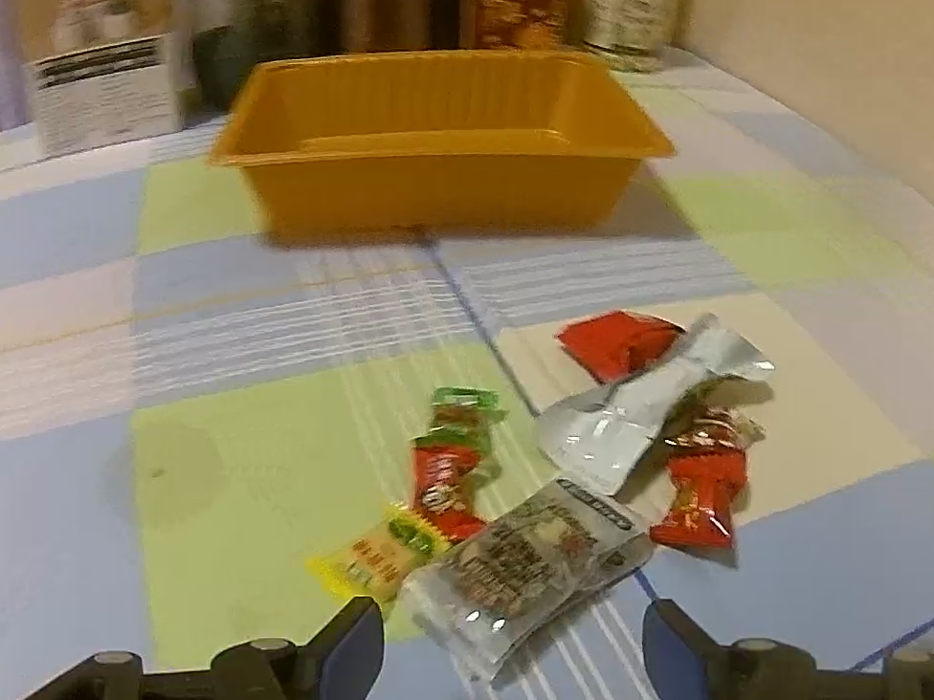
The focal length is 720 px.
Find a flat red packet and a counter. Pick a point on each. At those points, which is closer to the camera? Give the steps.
Flat red packet: at (617, 341), depth ~ 33.0 cm
Counter: at (10, 580), depth ~ 22.8 cm
Compare the depths: 22.8 < 33.0
Closer: counter
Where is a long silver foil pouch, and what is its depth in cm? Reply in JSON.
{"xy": [646, 404], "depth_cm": 29.9}
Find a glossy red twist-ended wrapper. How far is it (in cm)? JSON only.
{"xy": [699, 499], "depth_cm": 27.0}
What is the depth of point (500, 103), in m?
0.539
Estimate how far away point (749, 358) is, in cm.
32.6
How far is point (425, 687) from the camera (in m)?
0.225
